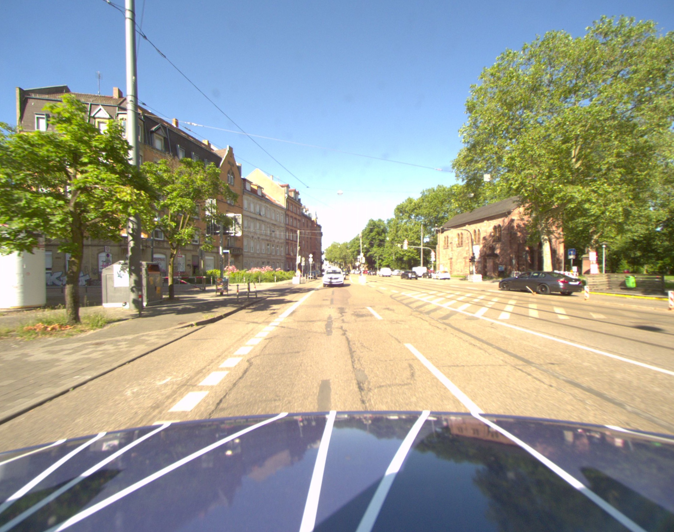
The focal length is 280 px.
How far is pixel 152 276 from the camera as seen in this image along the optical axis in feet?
36.3

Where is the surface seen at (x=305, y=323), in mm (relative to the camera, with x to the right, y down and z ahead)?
(-1018, 1833, 8750)

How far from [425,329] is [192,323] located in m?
7.07

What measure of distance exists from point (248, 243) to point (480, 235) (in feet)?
128

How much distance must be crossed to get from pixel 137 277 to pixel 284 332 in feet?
20.8

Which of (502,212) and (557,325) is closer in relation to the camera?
(557,325)

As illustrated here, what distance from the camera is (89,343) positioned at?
20.6ft

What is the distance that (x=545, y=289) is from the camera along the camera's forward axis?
1689 cm

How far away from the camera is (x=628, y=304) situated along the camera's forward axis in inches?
579

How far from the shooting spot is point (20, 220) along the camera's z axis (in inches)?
242

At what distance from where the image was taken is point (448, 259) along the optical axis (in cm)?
5296

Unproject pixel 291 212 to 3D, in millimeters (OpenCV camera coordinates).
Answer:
(-10514, -12053, 62727)

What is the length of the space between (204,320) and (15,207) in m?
5.08

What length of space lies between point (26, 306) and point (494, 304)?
1854cm

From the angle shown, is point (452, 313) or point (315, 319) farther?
point (452, 313)

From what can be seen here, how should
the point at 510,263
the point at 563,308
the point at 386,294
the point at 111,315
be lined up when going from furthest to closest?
1. the point at 510,263
2. the point at 386,294
3. the point at 563,308
4. the point at 111,315

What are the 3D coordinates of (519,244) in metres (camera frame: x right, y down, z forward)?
(25.55, -2.92, 39.11)

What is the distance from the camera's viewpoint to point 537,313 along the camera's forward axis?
35.3 ft

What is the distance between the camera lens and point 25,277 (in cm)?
905

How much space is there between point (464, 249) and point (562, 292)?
3533cm

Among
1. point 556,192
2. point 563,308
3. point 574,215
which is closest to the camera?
point 563,308

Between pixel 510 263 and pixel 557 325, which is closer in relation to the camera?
pixel 557 325

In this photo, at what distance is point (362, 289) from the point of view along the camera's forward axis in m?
22.8
